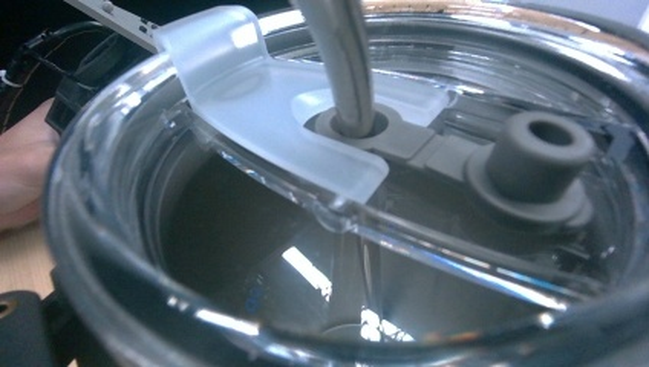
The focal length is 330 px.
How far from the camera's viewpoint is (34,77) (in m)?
0.23

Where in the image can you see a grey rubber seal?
(414, 141)

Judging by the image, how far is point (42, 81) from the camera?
0.750 feet

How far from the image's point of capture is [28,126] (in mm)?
216

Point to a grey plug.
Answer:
(545, 161)

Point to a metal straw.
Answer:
(342, 52)

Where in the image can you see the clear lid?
(337, 190)

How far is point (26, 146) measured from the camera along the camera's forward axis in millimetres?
208

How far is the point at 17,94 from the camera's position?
0.750ft
